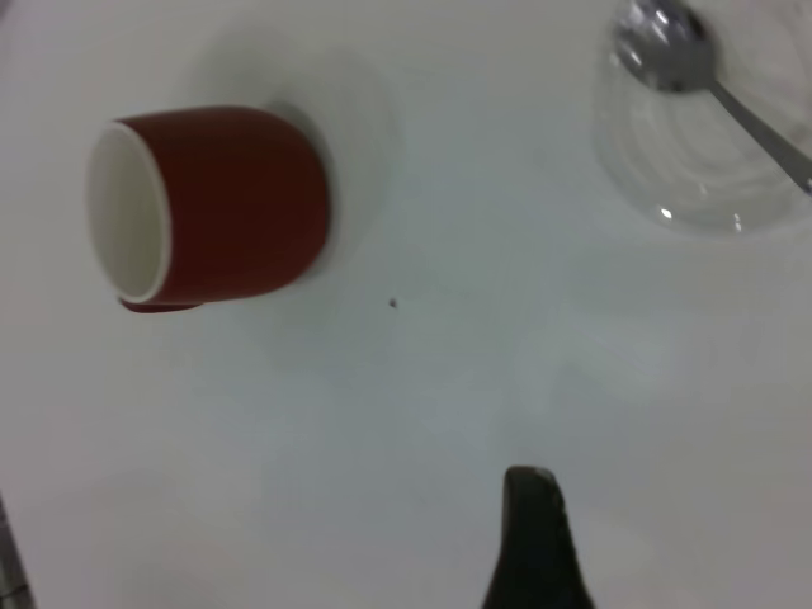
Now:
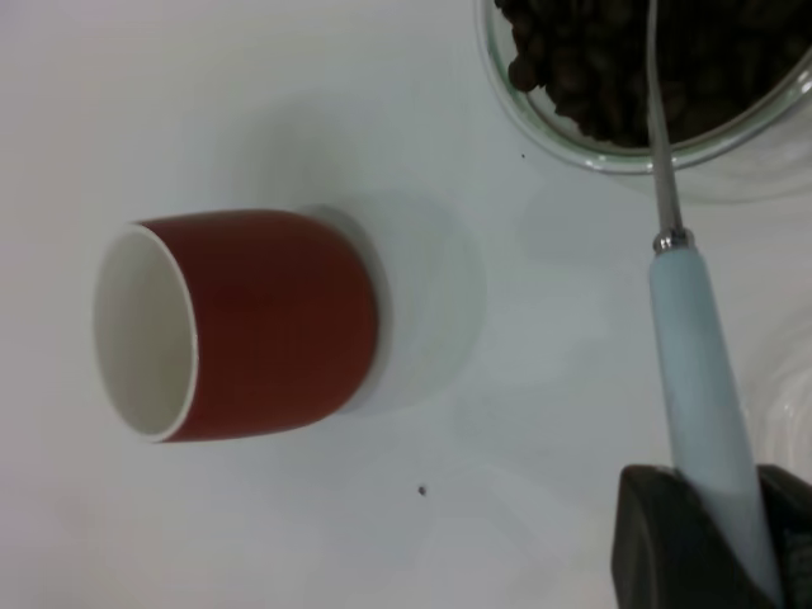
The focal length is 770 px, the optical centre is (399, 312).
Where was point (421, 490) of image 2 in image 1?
[392, 303]
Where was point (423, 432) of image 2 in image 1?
[383, 254]
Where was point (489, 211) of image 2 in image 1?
[381, 39]
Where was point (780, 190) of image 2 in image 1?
out of view
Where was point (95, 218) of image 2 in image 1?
hidden
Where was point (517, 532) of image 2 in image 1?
[472, 298]
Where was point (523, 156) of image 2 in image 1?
out of view
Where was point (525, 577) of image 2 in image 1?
[489, 333]
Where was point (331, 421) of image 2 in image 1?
[314, 287]
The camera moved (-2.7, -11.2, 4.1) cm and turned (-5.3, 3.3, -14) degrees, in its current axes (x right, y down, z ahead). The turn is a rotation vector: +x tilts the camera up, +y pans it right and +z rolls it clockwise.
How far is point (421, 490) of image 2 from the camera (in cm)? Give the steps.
Same point in image 1: (392, 303)
Lens distortion: small
With the camera's turn undone = (392, 303) rotated by (5.3, -3.3, 14) degrees = (359, 225)
Disparity in y = 225 - 490 = -265 px
Pixels from centre = 225 - 312 = -87 px
Depth = (focal length × move down - pixels from centre × move ahead) / disparity = (770 × (-11.2) - (-87) × 4.1) / (-265) = (-8624 - (-356.7)) / (-265) = -8267.3 / (-265) = 31.2 cm
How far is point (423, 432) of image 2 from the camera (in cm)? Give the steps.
Same point in image 1: (383, 254)
Lens distortion: small
With the camera's turn undone = (383, 254) rotated by (5.3, -3.3, 14) degrees = (362, 175)
Disparity in y = 175 - 432 = -257 px
Pixels from centre = 175 - 312 = -137 px
Depth = (focal length × move down - pixels from centre × move ahead) / disparity = (770 × (-11.2) - (-137) × 4.1) / (-257) = (-8624 - (-561.7)) / (-257) = -8062.3 / (-257) = 31.4 cm
